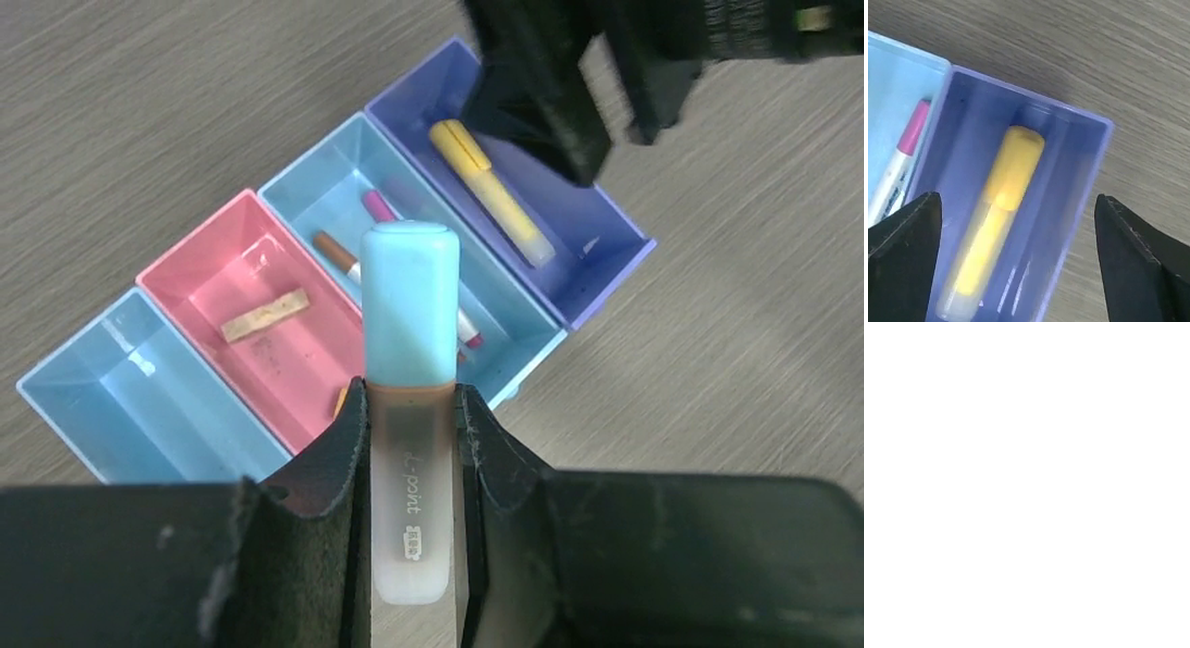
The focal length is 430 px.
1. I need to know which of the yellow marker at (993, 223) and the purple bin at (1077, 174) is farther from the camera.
the yellow marker
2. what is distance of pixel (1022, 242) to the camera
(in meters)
~0.255 m
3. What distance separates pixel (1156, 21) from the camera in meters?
~0.249 m
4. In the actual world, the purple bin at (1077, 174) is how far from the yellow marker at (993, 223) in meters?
~0.061 m
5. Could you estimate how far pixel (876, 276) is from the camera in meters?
~0.084 m
